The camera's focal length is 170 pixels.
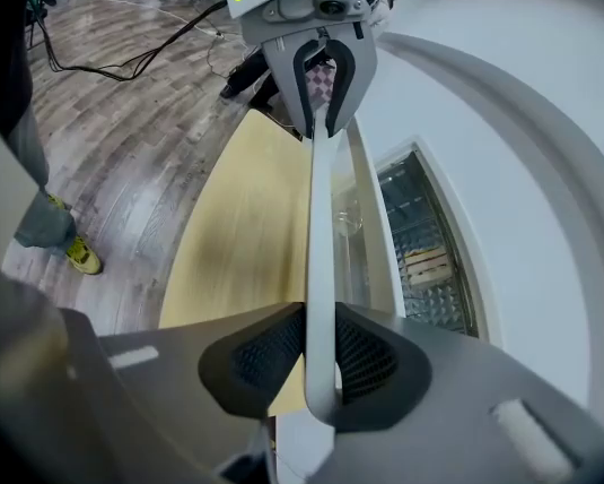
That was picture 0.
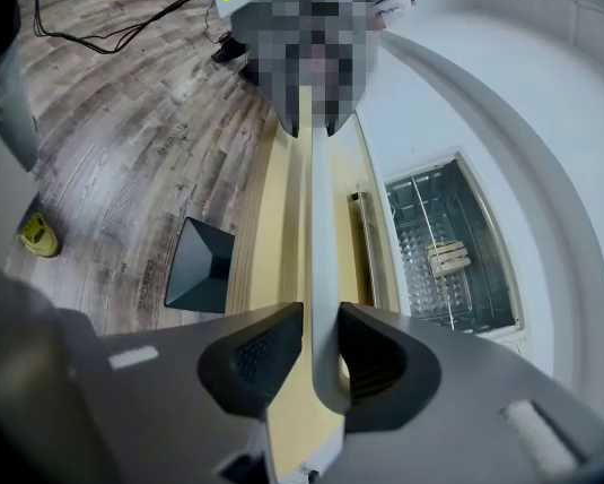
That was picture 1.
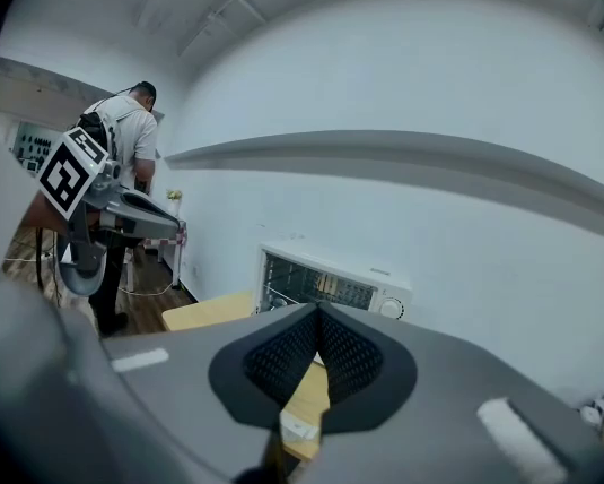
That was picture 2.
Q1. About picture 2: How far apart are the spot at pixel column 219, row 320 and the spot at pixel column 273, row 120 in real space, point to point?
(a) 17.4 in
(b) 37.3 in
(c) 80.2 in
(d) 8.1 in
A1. b

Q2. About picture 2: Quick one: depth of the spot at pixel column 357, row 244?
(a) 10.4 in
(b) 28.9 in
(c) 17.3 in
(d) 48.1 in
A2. b

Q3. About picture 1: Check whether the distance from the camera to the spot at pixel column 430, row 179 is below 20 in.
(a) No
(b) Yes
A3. b

